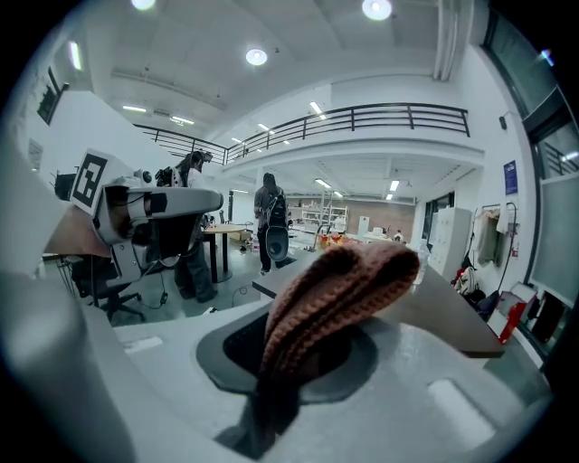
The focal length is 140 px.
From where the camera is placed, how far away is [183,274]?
50.72 inches

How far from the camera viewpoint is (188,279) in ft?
4.383

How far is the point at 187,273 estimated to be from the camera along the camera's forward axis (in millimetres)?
1315

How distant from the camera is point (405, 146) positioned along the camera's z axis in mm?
1832

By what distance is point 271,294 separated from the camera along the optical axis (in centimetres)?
39.6
